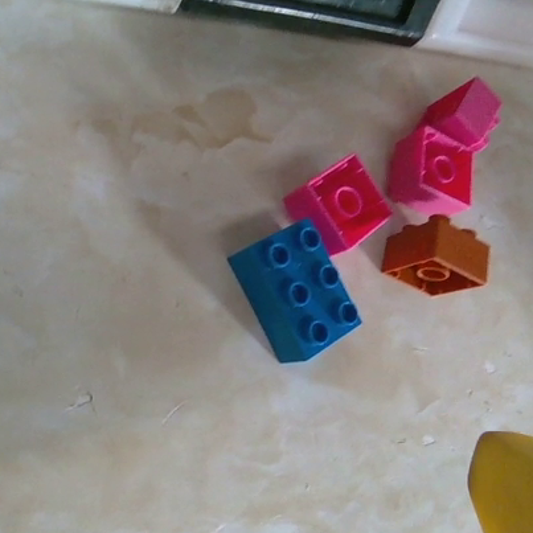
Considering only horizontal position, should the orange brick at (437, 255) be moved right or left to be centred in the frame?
left
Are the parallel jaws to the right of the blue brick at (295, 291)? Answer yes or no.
no
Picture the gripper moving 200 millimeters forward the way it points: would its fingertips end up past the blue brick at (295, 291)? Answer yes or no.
yes
